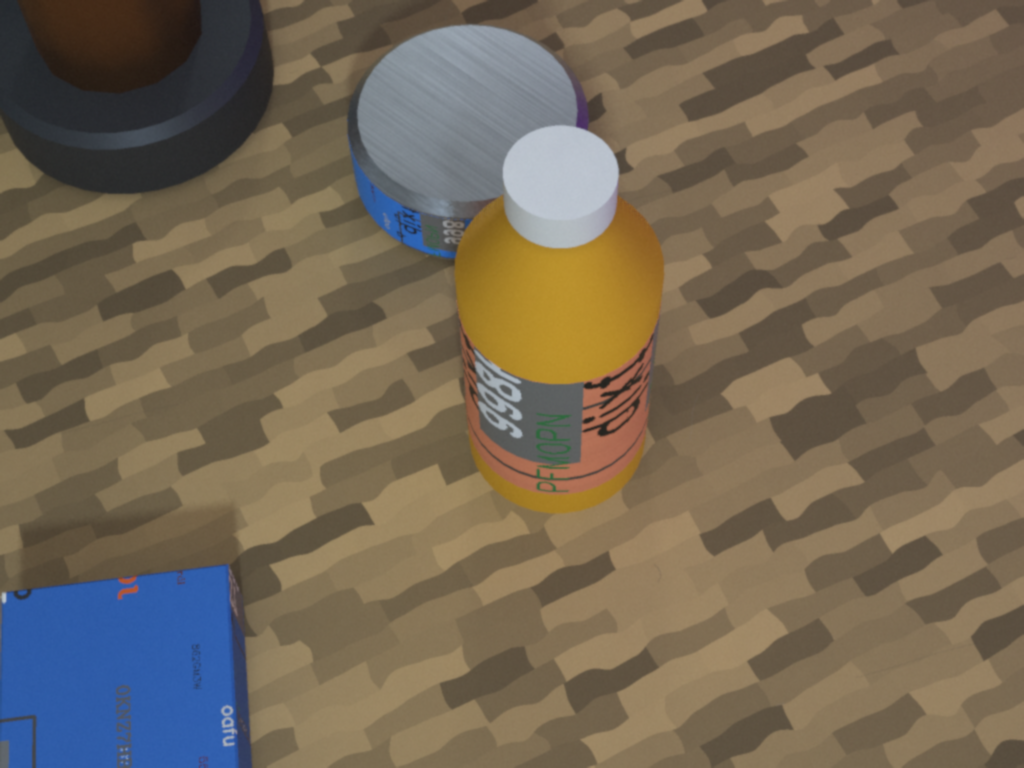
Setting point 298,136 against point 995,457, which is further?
point 298,136

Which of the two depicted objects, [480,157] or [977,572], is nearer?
[977,572]

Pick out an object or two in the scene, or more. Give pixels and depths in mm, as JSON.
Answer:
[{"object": "bottle", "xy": [558, 325], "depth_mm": 456}]

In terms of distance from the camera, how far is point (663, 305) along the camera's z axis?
590 mm

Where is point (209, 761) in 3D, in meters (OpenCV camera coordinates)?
(-0.087, 0.109, 0.485)

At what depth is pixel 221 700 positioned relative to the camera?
494 mm

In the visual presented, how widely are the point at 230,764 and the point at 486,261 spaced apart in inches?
6.42

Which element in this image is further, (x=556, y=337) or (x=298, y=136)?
(x=298, y=136)

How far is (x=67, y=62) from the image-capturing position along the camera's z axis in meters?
0.584

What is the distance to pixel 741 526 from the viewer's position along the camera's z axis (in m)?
0.550

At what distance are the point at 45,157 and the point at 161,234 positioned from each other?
0.162 feet

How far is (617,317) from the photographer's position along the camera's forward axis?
46.0 centimetres

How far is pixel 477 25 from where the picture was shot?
1.993 ft

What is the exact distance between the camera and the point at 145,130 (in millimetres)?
588

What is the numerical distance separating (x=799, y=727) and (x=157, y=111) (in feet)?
0.990

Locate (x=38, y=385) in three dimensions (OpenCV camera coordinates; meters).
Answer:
(-0.163, 0.001, 0.579)

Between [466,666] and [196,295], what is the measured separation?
168 millimetres

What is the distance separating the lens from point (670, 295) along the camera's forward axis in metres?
0.592
